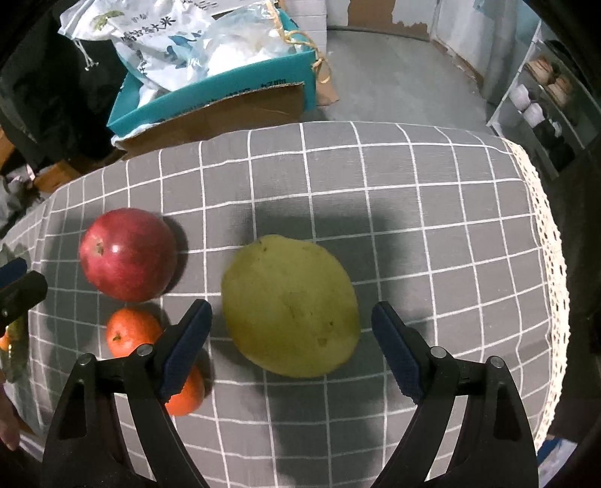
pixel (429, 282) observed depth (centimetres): 14.2
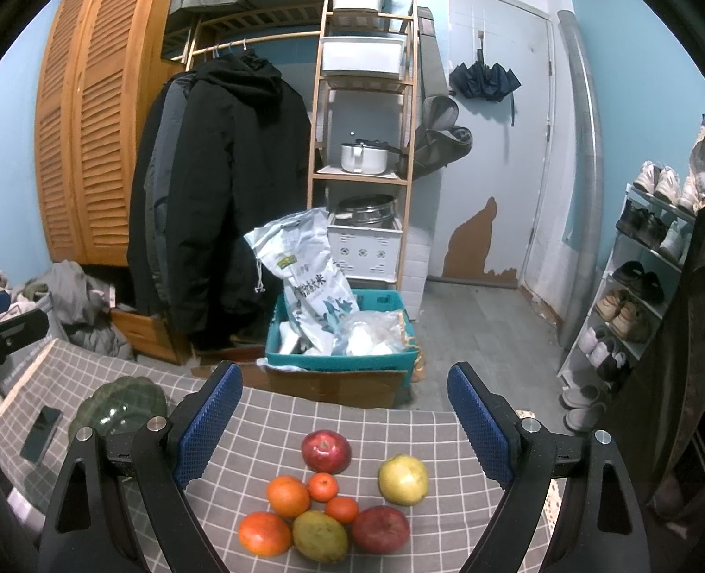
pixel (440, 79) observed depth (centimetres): 70.6
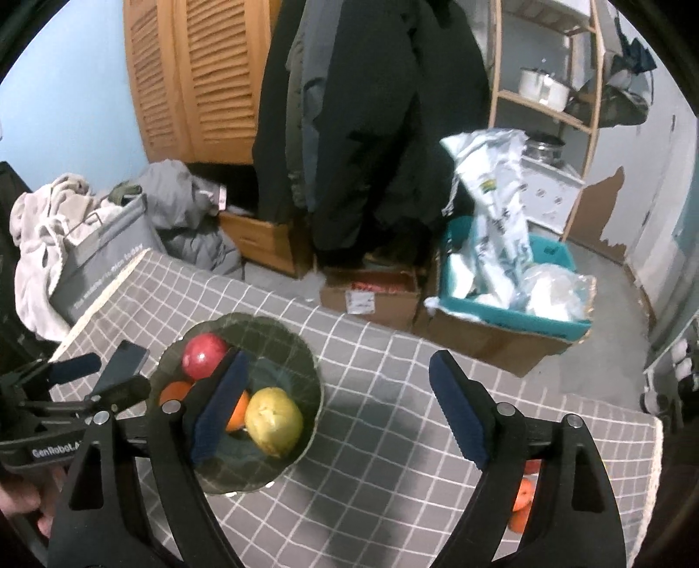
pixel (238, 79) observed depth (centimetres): 52.0
